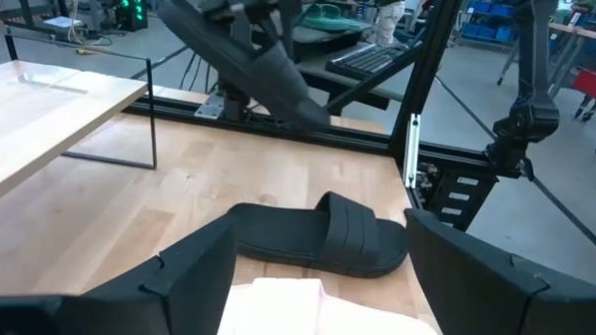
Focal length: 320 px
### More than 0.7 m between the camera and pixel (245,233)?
No

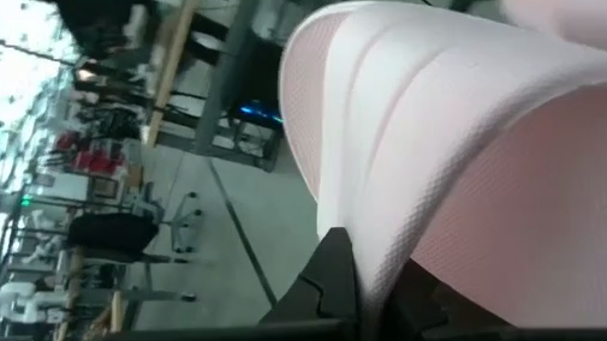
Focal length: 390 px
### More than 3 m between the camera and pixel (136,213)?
Yes

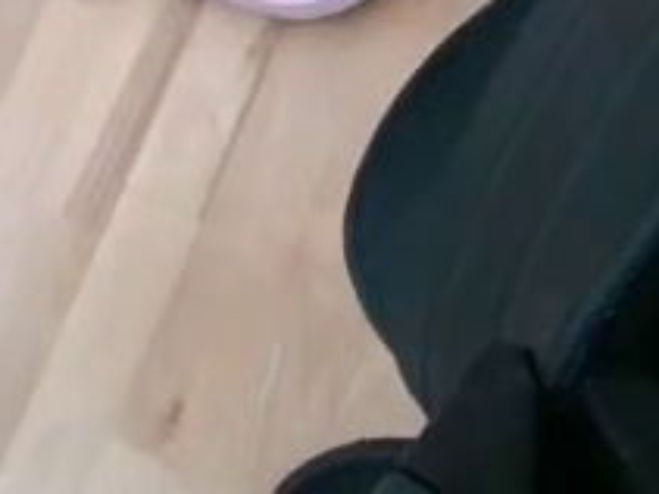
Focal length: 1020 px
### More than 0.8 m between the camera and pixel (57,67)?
No

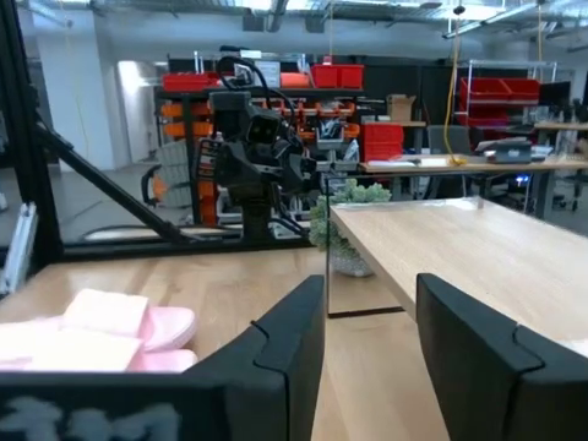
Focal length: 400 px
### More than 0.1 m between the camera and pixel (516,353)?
No

